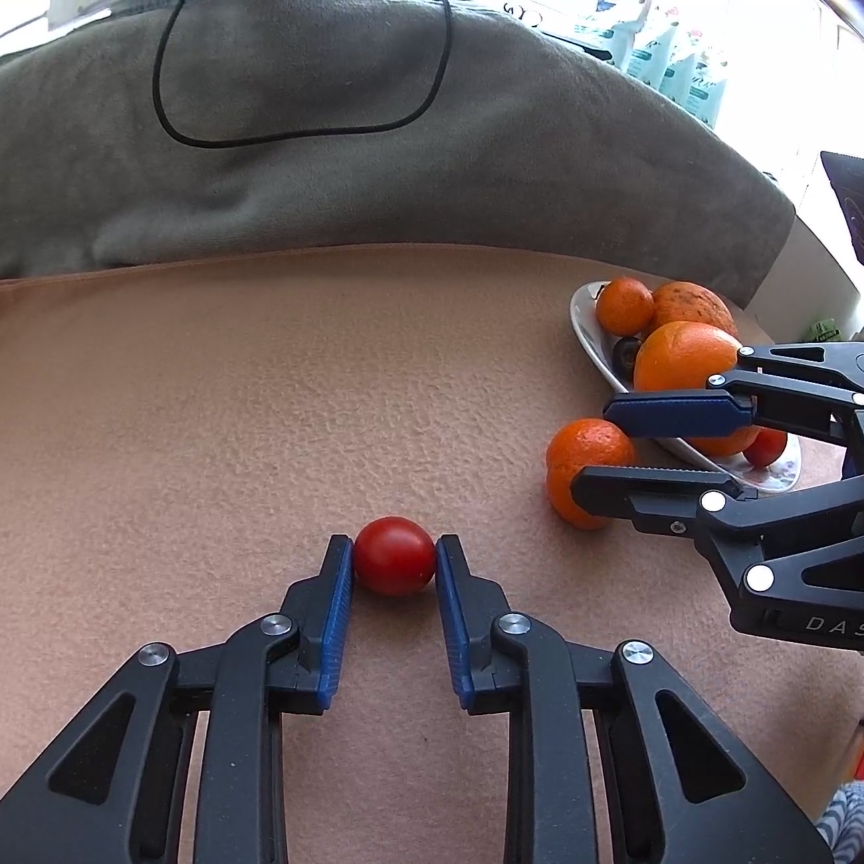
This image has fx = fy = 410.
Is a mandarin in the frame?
yes
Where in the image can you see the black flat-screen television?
not in this picture
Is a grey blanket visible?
yes
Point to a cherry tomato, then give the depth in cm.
(395, 555), 10.9 centimetres
